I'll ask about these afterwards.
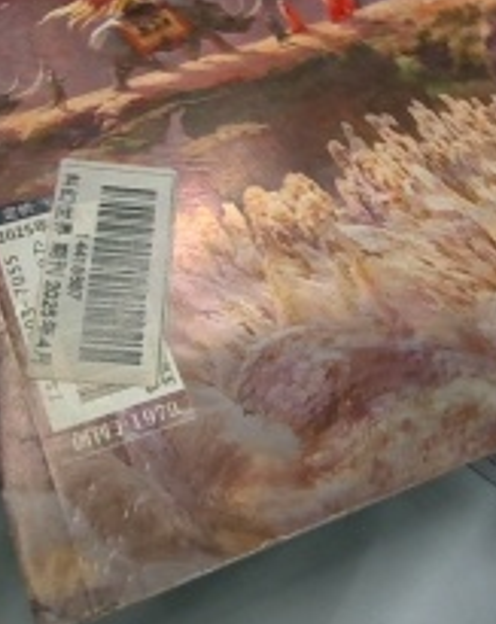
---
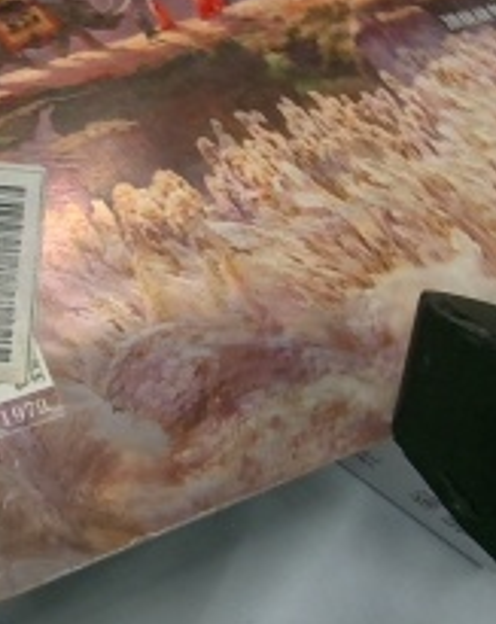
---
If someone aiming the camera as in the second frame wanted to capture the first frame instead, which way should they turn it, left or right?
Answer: left
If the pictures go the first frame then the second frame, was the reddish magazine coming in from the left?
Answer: no
